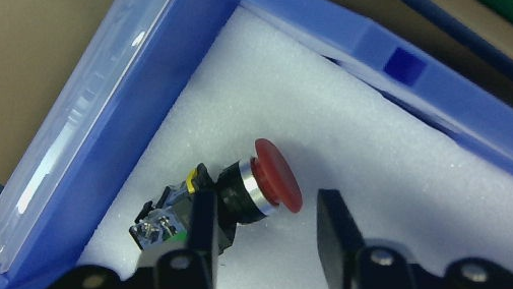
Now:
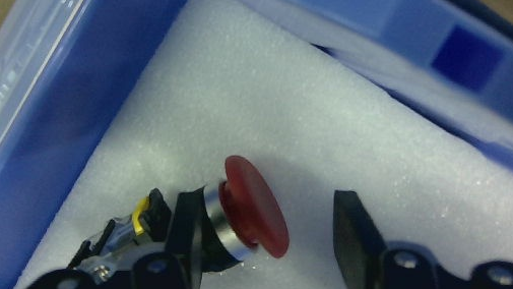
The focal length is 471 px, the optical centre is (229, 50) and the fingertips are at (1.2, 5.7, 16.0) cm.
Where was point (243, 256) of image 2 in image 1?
[268, 211]
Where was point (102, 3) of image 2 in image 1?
[168, 26]
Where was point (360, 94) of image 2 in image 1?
[359, 94]
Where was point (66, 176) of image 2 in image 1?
[133, 154]
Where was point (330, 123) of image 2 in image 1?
[336, 117]
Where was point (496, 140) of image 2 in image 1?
[462, 132]
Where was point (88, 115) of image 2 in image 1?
[151, 109]
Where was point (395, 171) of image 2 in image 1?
[386, 155]
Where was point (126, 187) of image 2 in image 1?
[178, 162]
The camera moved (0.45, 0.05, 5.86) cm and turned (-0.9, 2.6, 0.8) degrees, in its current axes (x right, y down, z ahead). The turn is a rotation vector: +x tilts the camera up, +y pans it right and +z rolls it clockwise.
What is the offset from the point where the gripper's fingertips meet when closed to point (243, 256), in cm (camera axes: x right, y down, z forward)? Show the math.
In image 1: (268, 211)
Lens distortion: small
Without the rotation = (268, 211) rotated by (0.9, -2.6, -0.8) degrees = (249, 202)
Disparity in y = 202 - 256 = -54 px
Pixels from centre = 202 - 50 = 152 px
Depth = (focal length * move down - pixels from centre * move ahead) / disparity = (471 * 0.05 - 152 * 5.86) / (-54) = (23.55 - 890.72) / (-54) = -867.17 / (-54) = 16.1 cm
Right of the camera = (x - centre x) * depth / focal length = (243 - 229) * 16.1 / 471 = 0.5 cm
Down from the camera = (y - centre y) * depth / focal length = (256 - 50) * 16.1 / 471 = 7.0 cm
Offset = (right, down, depth) - fingertips = (0.5, 7.0, 16.1) - (1.2, 5.7, 16.0) = (-0.7, 1.3, 0.1) cm
If I closed now, would that point be between the fingertips? maybe
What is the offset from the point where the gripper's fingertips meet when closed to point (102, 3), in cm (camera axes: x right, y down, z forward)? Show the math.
In image 1: (168, 26)
Lens distortion: small
Without the rotation = (168, 26) rotated by (0.9, -2.6, -0.8) degrees = (146, 19)
Disparity in x = 146 - 102 = 44 px
Pixels from centre = 146 - 229 = -83 px
Depth = (focal length * move right - pixels from centre * move ahead) / disparity = (471 * 0.45 - (-83) * 5.86) / 44 = (211.95 - (-486.38)) / 44 = 698.33 / 44 = 15.9 cm
Right of the camera = (x - centre x) * depth / focal length = (102 - 229) * 15.9 / 471 = -4.3 cm
Down from the camera = (y - centre y) * depth / focal length = (3 - 50) * 15.9 / 471 = -1.6 cm
Offset = (right, down, depth) - fingertips = (-4.3, -1.6, 15.9) - (1.2, 5.7, 16.0) = (-5.5, -7.3, -0.1) cm
If I closed now, would that point be between the fingertips? no
